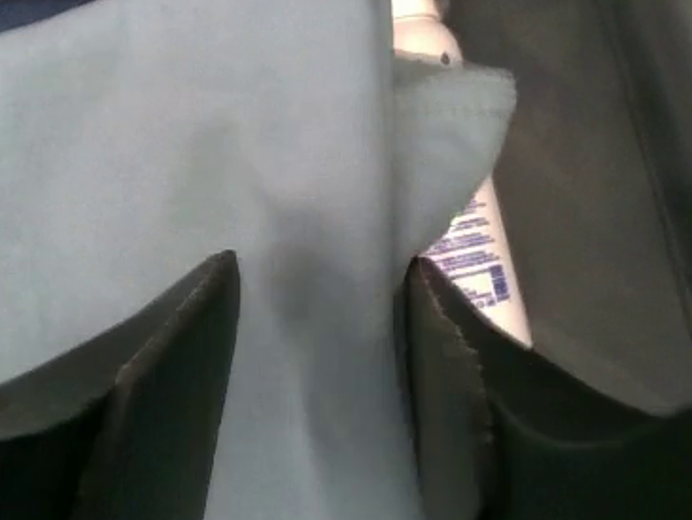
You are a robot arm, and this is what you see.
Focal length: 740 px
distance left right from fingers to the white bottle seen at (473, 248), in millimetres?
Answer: right 50
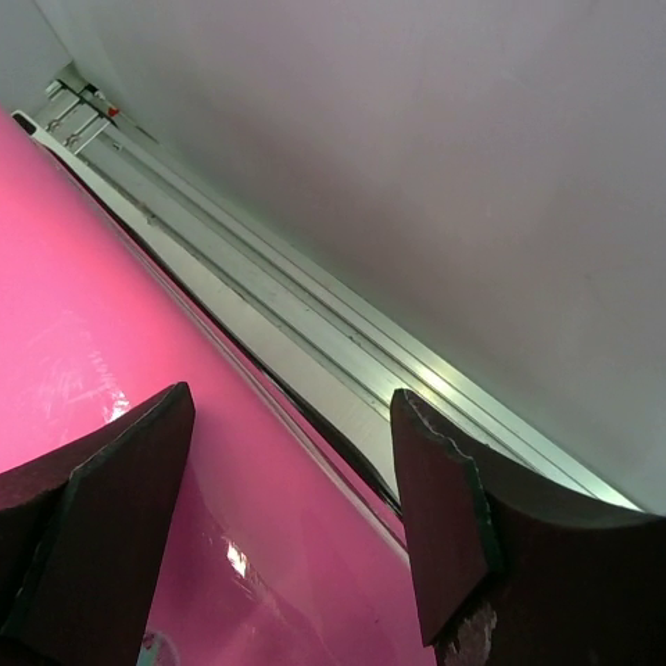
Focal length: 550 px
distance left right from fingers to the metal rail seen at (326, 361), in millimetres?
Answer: right 15
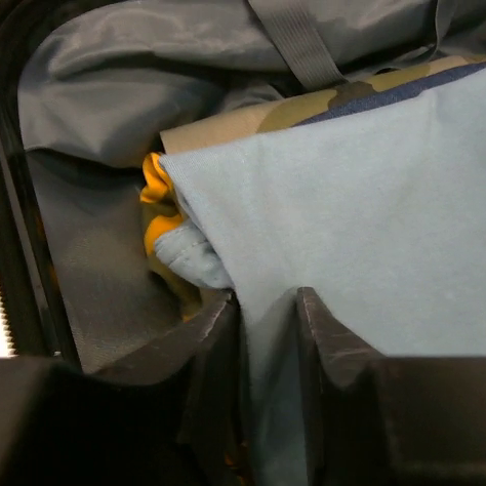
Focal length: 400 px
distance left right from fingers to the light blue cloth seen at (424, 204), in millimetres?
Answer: right 68
